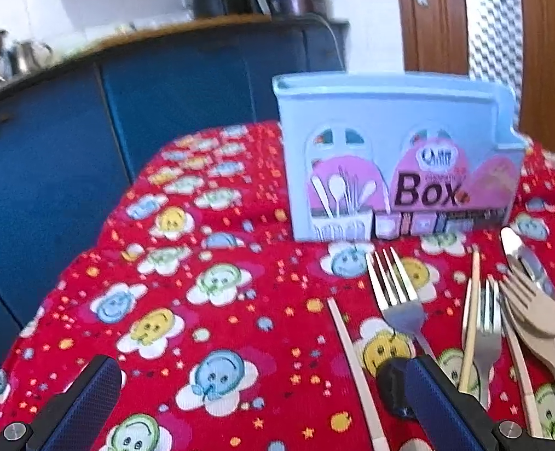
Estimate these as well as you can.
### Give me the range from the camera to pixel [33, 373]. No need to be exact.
Its depth is about 15 centimeters.

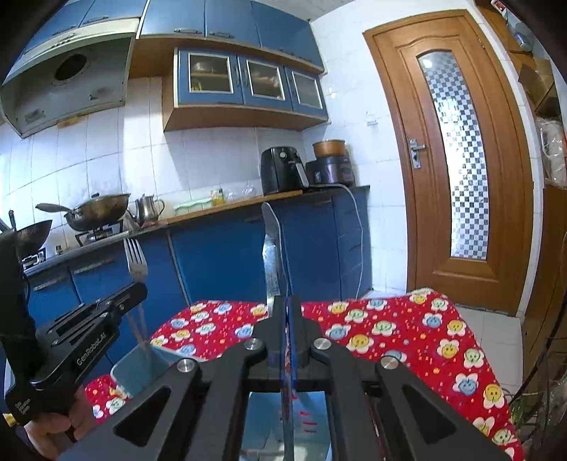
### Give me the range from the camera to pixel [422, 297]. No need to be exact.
Its depth is about 34 centimeters.

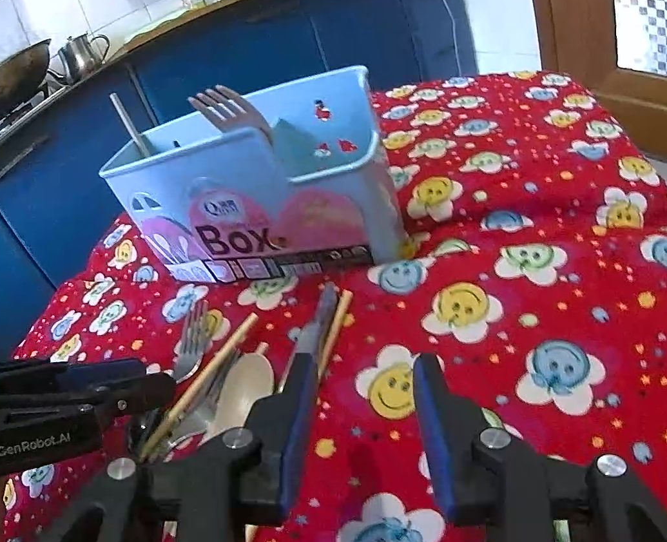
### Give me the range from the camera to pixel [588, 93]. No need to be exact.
Its depth is about 34 centimeters.

